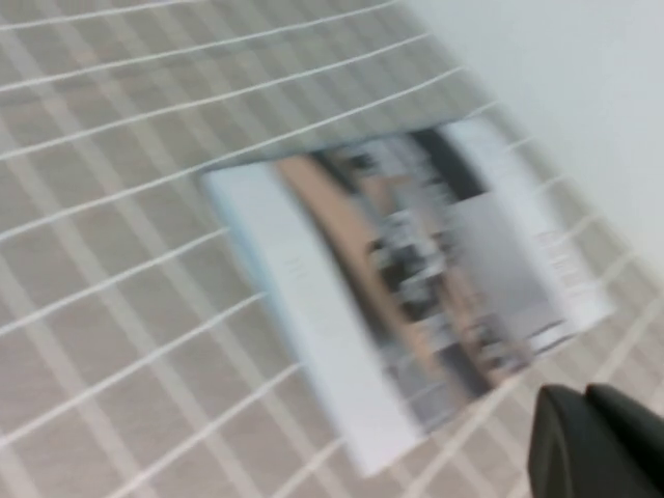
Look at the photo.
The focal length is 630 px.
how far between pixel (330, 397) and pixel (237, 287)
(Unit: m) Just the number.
0.077
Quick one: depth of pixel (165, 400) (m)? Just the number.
0.297
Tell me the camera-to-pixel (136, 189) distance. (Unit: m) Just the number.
0.341
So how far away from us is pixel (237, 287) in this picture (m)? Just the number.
0.341
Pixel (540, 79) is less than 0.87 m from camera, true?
Yes
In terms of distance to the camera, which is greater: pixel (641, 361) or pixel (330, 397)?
pixel (641, 361)
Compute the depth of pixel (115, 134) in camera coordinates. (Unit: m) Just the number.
0.354
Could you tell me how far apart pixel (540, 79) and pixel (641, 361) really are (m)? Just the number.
0.244
